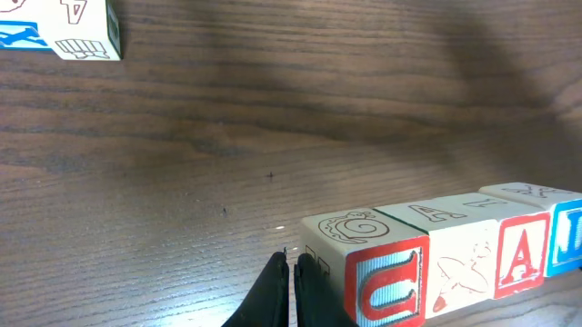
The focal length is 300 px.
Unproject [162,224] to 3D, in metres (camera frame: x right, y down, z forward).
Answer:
(-0.079, 0.037, 0.177)

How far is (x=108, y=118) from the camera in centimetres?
17.5

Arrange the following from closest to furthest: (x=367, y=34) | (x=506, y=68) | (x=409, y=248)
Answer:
(x=409, y=248), (x=367, y=34), (x=506, y=68)

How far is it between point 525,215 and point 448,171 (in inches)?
6.22

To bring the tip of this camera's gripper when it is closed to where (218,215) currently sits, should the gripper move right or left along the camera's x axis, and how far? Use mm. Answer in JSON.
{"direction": "left", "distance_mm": 46}

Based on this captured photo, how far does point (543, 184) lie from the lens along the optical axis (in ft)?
0.918

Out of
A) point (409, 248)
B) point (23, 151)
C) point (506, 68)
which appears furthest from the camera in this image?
point (506, 68)

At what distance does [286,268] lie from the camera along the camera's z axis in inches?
3.37

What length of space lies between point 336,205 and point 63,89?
0.185 metres

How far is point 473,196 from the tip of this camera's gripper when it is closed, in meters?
0.079

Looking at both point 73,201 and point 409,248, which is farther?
point 73,201

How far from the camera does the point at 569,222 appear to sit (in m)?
0.111

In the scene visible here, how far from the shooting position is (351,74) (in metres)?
0.229

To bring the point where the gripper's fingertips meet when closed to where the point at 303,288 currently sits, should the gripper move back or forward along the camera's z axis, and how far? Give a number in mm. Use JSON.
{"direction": "back", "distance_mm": 25}

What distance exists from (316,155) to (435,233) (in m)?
0.133

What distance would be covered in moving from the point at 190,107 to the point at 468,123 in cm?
23.2

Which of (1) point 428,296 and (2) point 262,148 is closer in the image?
(1) point 428,296

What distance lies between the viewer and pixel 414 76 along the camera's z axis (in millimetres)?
247

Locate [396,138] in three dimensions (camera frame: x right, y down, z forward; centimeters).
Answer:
(8.1, -2.0, 23.4)

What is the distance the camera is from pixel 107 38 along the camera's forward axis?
153 millimetres

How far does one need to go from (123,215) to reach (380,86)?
0.203m

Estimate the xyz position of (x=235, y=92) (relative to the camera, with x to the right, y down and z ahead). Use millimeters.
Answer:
(-39, -48, 199)

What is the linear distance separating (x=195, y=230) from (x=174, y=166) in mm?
41

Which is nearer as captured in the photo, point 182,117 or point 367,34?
point 182,117

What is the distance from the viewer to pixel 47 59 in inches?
6.63

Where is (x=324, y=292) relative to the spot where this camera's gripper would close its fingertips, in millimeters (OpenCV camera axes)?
(8, -4, -29)

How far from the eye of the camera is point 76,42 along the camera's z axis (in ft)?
0.501
